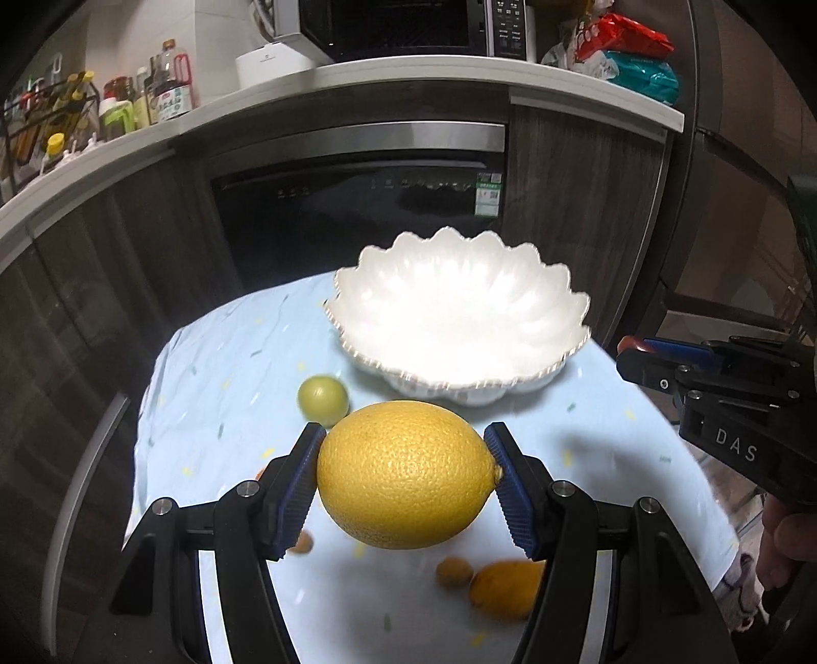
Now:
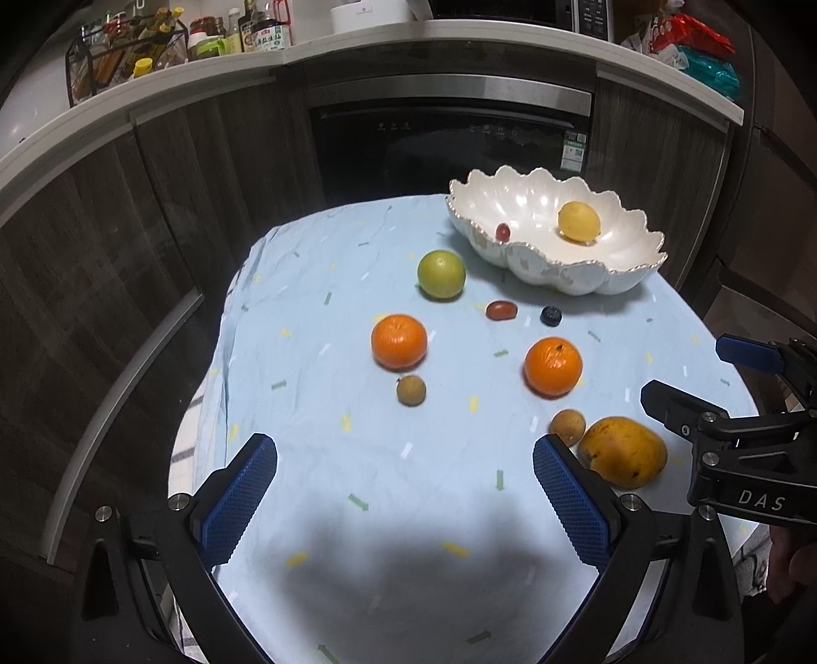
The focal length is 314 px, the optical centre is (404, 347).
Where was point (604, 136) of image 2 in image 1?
[523, 169]
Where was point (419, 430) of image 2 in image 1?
[309, 578]
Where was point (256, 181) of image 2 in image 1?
[163, 268]
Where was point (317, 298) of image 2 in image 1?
[211, 429]
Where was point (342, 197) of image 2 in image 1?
[254, 269]
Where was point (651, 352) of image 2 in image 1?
[570, 452]
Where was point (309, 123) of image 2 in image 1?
[212, 195]
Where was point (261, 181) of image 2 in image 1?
[168, 267]
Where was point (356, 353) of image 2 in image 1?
hidden
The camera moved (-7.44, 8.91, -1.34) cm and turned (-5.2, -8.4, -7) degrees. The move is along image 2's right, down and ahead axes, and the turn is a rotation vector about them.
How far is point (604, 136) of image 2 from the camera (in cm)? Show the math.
Match in image 1: (523, 169)
Lens distortion: too large to triangulate
Depth ≈ 40.5 cm
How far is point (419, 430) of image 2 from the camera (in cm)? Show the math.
Match in image 1: (309, 578)
Lens distortion: too large to triangulate
Depth ≈ 22.2 cm
